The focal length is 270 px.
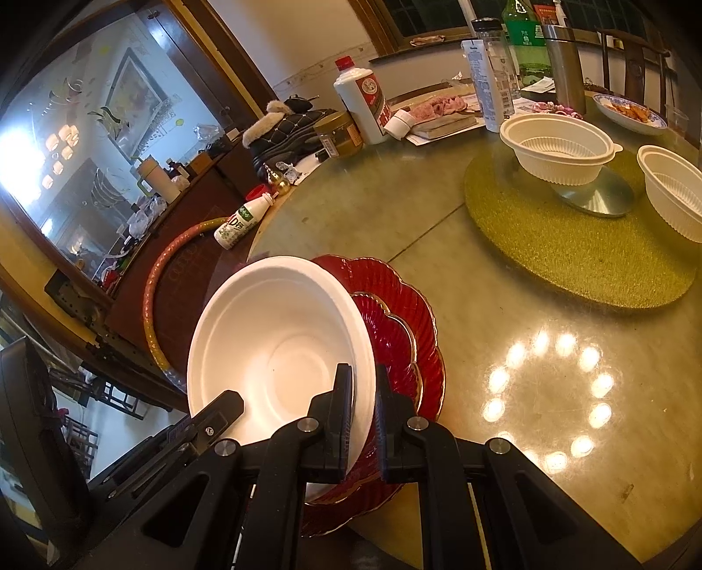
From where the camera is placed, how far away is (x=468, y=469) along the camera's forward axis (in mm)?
65

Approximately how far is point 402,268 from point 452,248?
5.8 centimetres

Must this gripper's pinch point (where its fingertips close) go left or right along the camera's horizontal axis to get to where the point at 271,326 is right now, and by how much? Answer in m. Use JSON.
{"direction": "left", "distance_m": 0.058}

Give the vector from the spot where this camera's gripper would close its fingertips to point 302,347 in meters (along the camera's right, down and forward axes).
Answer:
(-0.037, -0.007, 0.038)

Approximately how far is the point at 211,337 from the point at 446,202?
0.297 m

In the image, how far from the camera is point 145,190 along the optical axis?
0.889m

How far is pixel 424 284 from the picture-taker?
25.9 cm

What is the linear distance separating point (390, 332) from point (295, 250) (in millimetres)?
252

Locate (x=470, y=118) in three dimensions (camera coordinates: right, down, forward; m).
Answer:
(0.192, -0.313, 0.354)

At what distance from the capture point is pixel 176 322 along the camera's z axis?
939 mm

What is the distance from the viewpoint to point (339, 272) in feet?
0.664

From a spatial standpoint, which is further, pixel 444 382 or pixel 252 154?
pixel 252 154

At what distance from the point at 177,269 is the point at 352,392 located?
1.151 metres

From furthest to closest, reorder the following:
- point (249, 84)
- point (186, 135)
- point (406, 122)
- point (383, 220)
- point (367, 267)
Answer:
point (249, 84), point (186, 135), point (406, 122), point (383, 220), point (367, 267)

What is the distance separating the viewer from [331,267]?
0.207 meters

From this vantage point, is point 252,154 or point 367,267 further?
point 252,154

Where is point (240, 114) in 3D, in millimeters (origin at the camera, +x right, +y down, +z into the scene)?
(-696, -1104, 1196)

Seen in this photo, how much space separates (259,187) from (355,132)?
0.817ft

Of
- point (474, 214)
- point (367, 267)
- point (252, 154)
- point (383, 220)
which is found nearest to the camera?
point (367, 267)

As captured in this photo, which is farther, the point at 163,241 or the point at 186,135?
the point at 186,135

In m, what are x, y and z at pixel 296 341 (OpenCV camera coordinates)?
(-0.040, 0.026, 0.170)

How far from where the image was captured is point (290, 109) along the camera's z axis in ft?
1.755

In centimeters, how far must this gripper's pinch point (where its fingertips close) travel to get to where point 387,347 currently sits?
4.1

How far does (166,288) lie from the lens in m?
0.911

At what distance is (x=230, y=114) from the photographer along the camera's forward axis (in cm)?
118.8

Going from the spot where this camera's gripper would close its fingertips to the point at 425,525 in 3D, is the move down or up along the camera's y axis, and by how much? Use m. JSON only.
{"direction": "down", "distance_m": 0.017}

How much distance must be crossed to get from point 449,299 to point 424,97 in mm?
731
